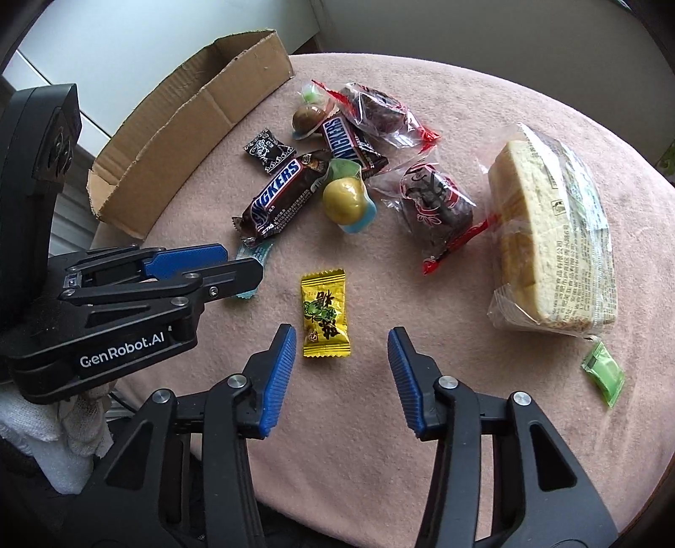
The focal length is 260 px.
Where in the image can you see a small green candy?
(603, 373)

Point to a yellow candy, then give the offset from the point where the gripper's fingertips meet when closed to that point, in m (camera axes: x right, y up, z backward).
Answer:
[324, 319], offset (-0.009, 0.009, -0.005)

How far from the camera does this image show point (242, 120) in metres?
0.210

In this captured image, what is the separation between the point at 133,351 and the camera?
0.060 metres

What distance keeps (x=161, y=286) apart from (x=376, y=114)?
152 millimetres

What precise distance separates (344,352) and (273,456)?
8.6 centimetres

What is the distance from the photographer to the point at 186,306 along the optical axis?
8.2 centimetres

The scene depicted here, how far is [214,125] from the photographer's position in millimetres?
188

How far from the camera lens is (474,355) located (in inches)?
4.69

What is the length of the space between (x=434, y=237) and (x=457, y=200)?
0.073 feet

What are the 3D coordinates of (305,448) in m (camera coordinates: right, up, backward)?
(-0.019, -0.105, -0.123)

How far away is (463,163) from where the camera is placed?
0.164m

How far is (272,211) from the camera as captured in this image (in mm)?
139

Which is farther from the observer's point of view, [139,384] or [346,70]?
[346,70]

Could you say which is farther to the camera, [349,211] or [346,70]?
[346,70]

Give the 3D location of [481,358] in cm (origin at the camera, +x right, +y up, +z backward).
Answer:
(7.6, -4.8, -11.8)

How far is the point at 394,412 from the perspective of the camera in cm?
11.8

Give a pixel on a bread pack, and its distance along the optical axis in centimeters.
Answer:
(553, 236), 8.9 centimeters

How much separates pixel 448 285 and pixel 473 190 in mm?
72

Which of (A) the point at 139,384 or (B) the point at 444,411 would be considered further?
(A) the point at 139,384
